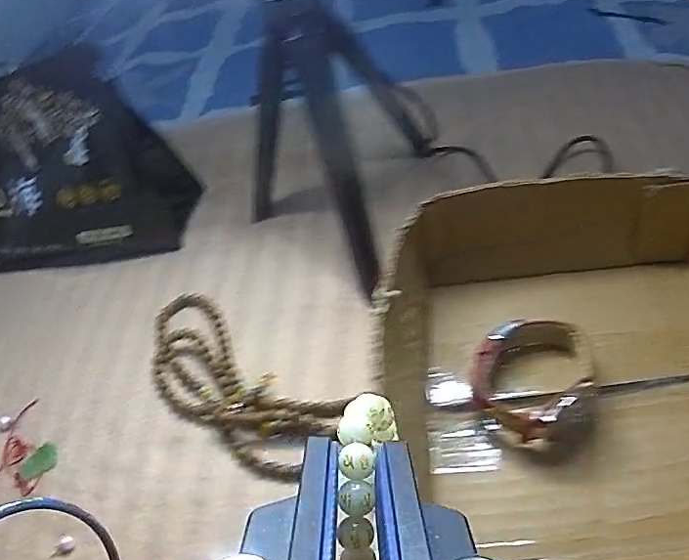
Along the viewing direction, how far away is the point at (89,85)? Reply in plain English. In camera coordinates, the point at (89,85) has a depth of 35.0 centimeters.
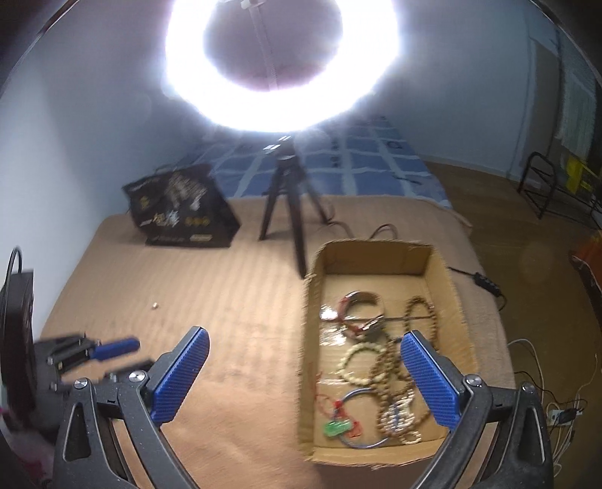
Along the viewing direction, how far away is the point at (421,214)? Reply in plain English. In camera coordinates, the point at (421,214) has a depth of 44.1 centimeters.
